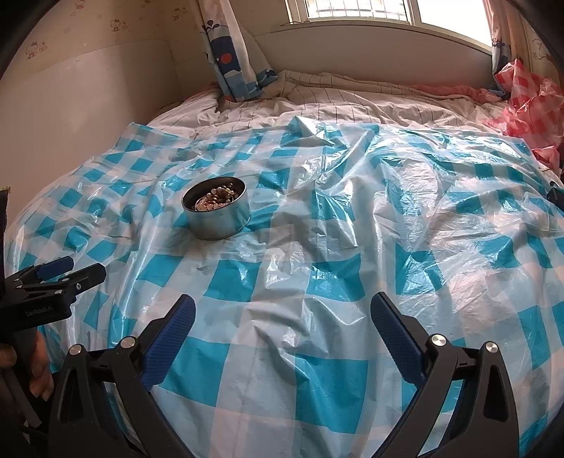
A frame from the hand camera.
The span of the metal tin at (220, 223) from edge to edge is 3.4in.
